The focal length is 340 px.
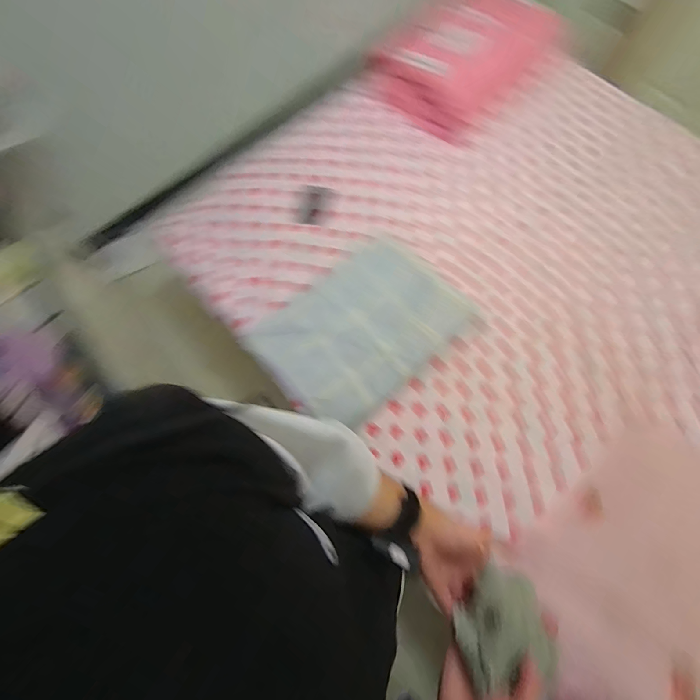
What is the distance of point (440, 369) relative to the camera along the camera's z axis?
1.109 meters

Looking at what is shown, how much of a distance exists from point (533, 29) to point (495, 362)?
1385mm

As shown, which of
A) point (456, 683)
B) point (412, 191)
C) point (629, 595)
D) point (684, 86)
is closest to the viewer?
point (456, 683)

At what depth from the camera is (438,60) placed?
1443 millimetres

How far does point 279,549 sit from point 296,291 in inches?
35.81

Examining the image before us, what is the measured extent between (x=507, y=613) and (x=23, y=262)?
1.651 m

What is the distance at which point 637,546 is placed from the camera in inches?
36.22

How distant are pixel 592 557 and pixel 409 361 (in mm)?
721

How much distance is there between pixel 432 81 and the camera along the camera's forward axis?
1.454m

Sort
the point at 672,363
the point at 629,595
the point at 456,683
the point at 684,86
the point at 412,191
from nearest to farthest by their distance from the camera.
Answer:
the point at 456,683, the point at 629,595, the point at 672,363, the point at 412,191, the point at 684,86

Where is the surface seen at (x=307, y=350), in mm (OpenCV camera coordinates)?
(-135, 2, 1097)

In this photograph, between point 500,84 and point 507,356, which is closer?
point 507,356

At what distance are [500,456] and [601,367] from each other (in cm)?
44.3

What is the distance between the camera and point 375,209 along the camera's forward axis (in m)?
1.363

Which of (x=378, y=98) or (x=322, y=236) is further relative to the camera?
(x=378, y=98)

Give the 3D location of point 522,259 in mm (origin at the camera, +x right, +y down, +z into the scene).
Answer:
(626, -328, 1246)

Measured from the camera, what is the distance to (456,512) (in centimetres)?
100.2

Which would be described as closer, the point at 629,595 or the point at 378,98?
the point at 629,595

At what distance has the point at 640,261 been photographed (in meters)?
1.189

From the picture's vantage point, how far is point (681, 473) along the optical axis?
0.991m

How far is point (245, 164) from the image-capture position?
1.316m

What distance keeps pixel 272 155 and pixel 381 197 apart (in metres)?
0.451

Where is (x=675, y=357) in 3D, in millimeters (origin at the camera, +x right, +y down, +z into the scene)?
(1043, 23, 1102)
